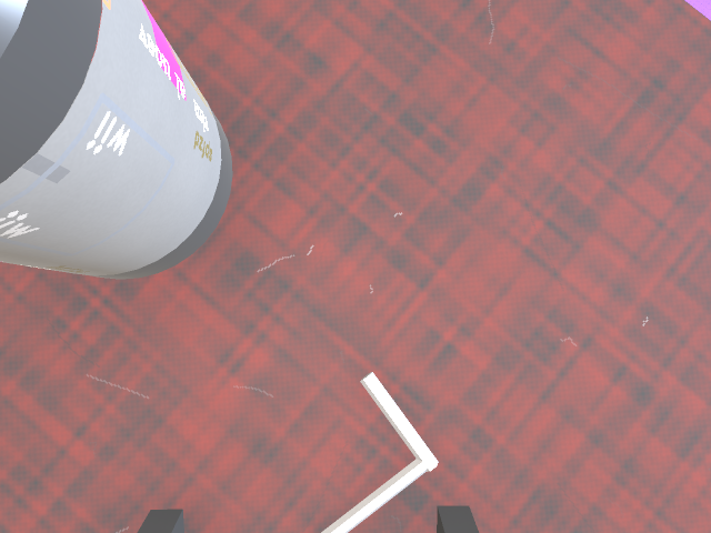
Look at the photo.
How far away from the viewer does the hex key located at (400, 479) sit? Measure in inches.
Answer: 5.8
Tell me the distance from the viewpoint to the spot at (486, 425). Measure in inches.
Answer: 6.0
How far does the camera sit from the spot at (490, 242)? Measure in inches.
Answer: 6.2
